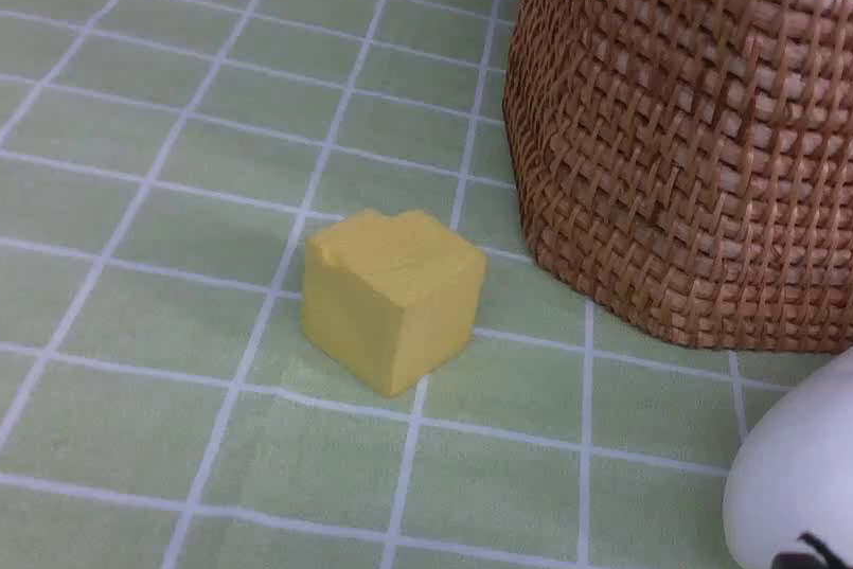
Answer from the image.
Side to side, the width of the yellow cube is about 5.4 cm.
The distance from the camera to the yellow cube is 24.9 cm.
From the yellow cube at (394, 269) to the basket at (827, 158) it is 12.0 cm.
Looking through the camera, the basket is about 25.9 cm away.
